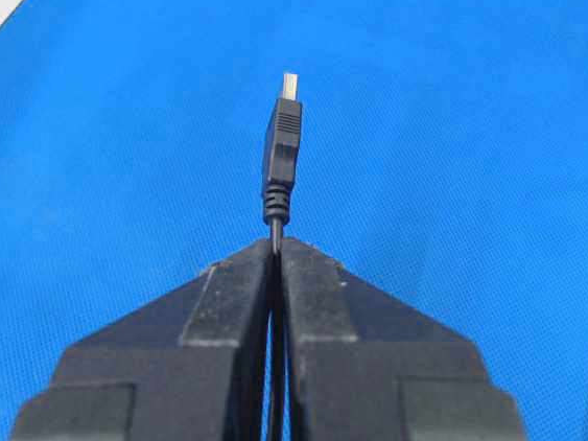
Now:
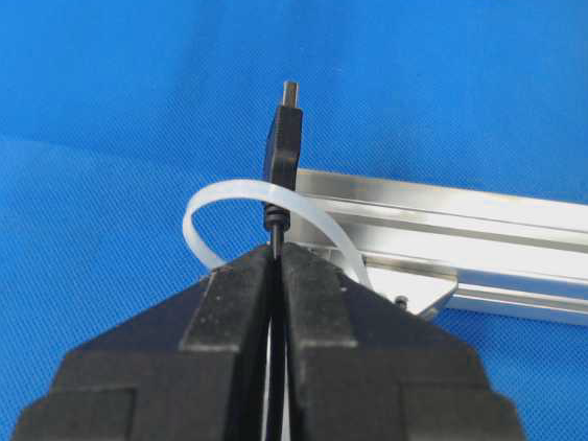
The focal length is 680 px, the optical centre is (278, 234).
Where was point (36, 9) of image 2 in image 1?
out of view
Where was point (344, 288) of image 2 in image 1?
on the gripper
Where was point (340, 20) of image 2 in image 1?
out of view
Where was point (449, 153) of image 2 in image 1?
out of view
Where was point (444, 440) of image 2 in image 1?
on the gripper
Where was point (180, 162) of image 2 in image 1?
out of view
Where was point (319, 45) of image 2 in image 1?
out of view
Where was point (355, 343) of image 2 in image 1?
on the gripper
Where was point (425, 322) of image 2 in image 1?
on the gripper
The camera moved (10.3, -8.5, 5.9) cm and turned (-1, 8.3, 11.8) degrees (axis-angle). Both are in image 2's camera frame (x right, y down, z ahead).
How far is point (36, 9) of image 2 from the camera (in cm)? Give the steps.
In image 1: out of view, so can't triangulate
Depth ≈ 26.0 cm
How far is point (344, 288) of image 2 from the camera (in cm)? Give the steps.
In image 1: it moves with the camera, so can't triangulate
Depth ≈ 11.8 cm
